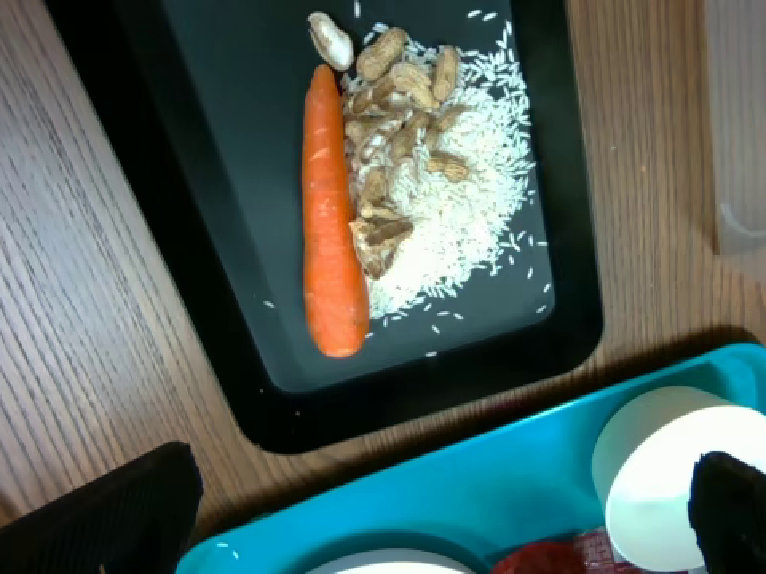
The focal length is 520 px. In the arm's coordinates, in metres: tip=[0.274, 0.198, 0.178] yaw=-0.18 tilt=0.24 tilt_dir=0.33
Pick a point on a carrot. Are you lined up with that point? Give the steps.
Carrot: pixel (334, 276)
Going straight down, the gripper lands at: (372, 249)
Gap right in the image ≈ -0.018 m
Gap up in the image ≈ -0.011 m
Image right, in the arm's axes = (cos(yaw), sin(yaw)) = (cos(-0.18), sin(-0.18)) = (0.984, -0.179)
Image up, in the arm's axes = (-sin(yaw), cos(yaw)) = (0.179, 0.984)
Move = gap right * image right + gap up * image up = -0.018 * (0.984, -0.179) + (-0.011) * (0.179, 0.984) = (-0.020, -0.008) m
New position = tip + move = (0.274, 0.198) + (-0.020, -0.008) = (0.254, 0.190) m
Length of the move = sqrt((-0.020)^2 + (-0.008)^2) = 0.022 m
Lined up (within 0.02 m)? 0.022 >= 0.02, so no
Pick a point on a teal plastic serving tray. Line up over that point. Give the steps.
Teal plastic serving tray: pixel (489, 495)
Going straight down, the gripper lands at: (372, 249)
Gap right in the image ≈ 0.071 m
Gap up in the image ≈ -0.177 m
Image right, in the arm's axes = (cos(yaw), sin(yaw)) = (cos(-0.18), sin(-0.18)) = (0.984, -0.179)
Image up, in the arm's axes = (-sin(yaw), cos(yaw)) = (0.179, 0.984)
Move = gap right * image right + gap up * image up = 0.071 * (0.984, -0.179) + (-0.177) * (0.179, 0.984) = (0.038, -0.187) m
New position = tip + move = (0.274, 0.198) + (0.038, -0.187) = (0.312, 0.011) m
Length of the move = sqrt(0.038^2 + (-0.187)^2) = 0.191 m
Lined up to begin with (within 0.02 m)? 0.191 >= 0.02, so no
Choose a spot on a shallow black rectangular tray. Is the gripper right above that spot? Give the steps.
Shallow black rectangular tray: pixel (206, 142)
Going straight down, the gripper lands at: (372, 249)
Gap right in the image ≈ -0.072 m
Gap up in the image ≈ 0.048 m
Image right, in the arm's axes = (cos(yaw), sin(yaw)) = (cos(-0.18), sin(-0.18)) = (0.984, -0.179)
Image up, in the arm's axes = (-sin(yaw), cos(yaw)) = (0.179, 0.984)
Move = gap right * image right + gap up * image up = -0.072 * (0.984, -0.179) + 0.048 * (0.179, 0.984) = (-0.062, 0.060) m
New position = tip + move = (0.274, 0.198) + (-0.062, 0.060) = (0.212, 0.258) m
Length of the move = sqrt((-0.062)^2 + 0.060^2) = 0.086 m
Lined up (within 0.02 m)? 0.086 >= 0.02, so no
